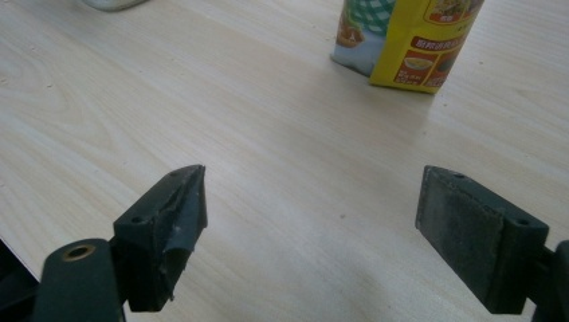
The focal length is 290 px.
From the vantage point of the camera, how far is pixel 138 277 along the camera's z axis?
0.213 feet

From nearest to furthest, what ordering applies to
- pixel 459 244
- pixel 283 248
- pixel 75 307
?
pixel 75 307, pixel 459 244, pixel 283 248

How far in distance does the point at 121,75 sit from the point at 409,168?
19.6 centimetres

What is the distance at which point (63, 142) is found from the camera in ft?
0.560

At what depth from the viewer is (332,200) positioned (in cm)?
14.9

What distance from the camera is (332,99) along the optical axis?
187 millimetres

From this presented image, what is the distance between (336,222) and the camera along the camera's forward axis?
0.143 metres

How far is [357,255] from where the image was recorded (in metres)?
0.134

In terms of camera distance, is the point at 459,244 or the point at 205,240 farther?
the point at 205,240

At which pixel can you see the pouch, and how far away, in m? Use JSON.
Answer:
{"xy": [409, 40], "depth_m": 0.158}

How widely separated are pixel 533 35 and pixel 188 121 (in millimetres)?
264

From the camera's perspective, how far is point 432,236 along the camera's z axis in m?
0.092

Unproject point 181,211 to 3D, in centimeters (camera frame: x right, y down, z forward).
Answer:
(-2.7, 1.4, 7.8)

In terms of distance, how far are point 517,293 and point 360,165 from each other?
97mm

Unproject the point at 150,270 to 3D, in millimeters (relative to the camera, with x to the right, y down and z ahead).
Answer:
(-29, 24, 64)

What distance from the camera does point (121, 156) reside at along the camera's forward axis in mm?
165

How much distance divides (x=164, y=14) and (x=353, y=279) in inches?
9.68

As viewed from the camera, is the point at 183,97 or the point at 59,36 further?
the point at 59,36
